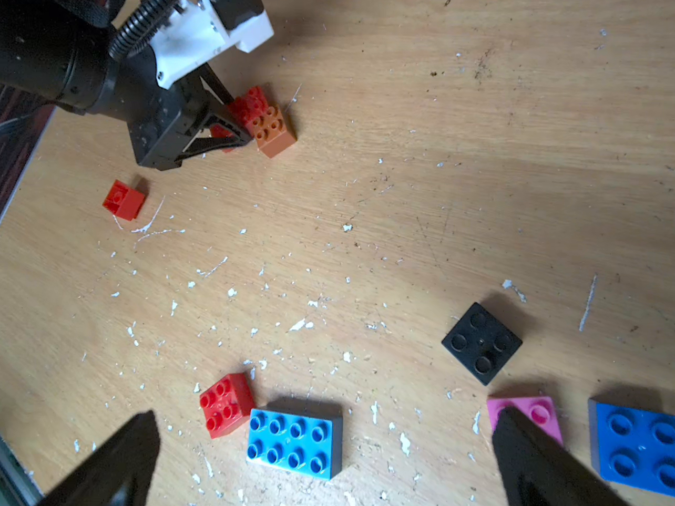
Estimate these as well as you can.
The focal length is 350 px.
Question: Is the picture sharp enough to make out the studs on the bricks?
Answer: Yes, fairly sharp.

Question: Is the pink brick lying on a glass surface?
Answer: No, the pink brick is lying on a wooden surface.

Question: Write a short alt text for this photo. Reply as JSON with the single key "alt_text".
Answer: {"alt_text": "Colourful toy bricks scattered on a worn wooden tabletop, with a robot arm at the upper left."}

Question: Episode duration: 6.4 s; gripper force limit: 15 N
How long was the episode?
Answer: The episode lasted 6.4 s.

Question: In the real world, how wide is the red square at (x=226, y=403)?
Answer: Roughly 0.039 meters

